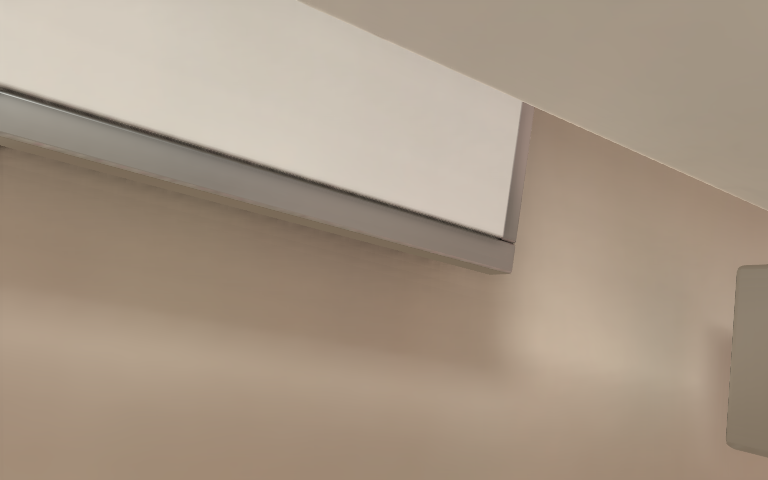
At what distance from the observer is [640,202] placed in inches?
18.45

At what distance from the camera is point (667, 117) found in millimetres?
204

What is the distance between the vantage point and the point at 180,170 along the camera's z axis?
0.240m

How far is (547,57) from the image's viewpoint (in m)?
0.179

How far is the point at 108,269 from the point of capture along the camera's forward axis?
282 mm

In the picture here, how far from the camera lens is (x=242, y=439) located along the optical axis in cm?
30.6

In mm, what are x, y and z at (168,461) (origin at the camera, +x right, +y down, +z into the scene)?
(-112, 115, 288)

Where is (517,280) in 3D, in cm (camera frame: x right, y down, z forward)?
(9.7, 2.9, 40.2)

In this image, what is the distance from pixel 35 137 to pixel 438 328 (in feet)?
0.821

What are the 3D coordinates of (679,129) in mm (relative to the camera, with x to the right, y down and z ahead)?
(113, -42, 211)

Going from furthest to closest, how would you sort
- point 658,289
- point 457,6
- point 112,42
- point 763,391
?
1. point 658,289
2. point 763,391
3. point 112,42
4. point 457,6

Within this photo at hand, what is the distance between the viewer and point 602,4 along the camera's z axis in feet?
0.488

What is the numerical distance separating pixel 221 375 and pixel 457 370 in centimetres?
15.5

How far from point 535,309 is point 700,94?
245 mm

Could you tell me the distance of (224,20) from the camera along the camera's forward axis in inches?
9.87

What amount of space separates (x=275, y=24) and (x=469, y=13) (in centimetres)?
12.9

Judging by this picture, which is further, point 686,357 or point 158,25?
point 686,357

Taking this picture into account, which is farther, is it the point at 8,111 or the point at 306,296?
the point at 306,296

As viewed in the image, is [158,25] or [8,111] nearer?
[8,111]

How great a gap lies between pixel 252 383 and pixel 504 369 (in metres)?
0.178

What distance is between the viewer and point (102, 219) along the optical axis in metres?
0.283

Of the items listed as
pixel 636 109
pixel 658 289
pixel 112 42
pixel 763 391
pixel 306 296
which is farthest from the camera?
pixel 658 289

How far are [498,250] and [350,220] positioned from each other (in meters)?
0.092
